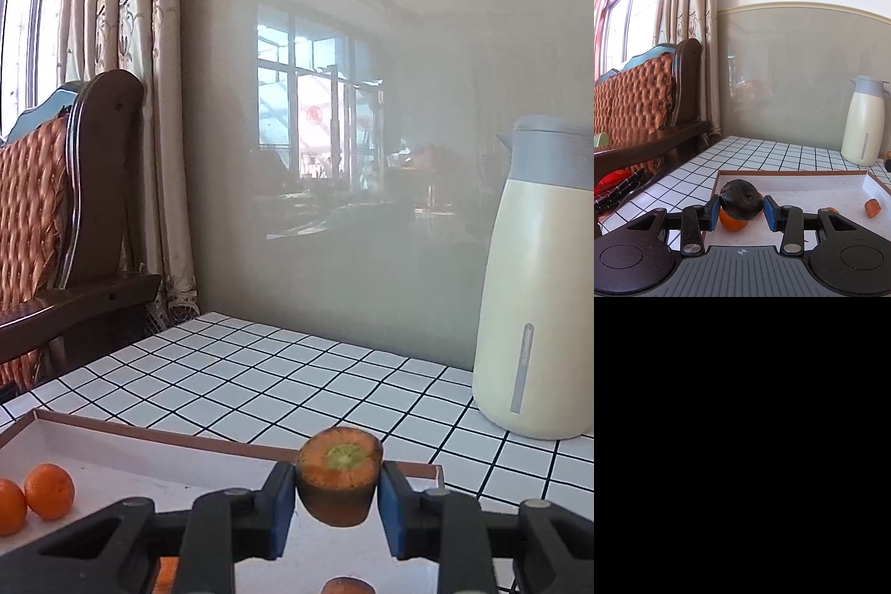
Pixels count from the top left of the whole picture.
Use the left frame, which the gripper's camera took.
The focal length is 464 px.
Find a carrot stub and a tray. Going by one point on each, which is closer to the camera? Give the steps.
Carrot stub: at (340, 482), depth ~ 13.3 cm
Tray: at (101, 438), depth ~ 32.5 cm
Comparison: 13.3 < 32.5
Closer: carrot stub
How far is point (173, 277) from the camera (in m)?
0.71
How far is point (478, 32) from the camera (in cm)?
39.4
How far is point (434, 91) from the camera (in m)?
0.45
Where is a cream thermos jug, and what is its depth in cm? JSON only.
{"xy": [556, 290], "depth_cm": 32.9}
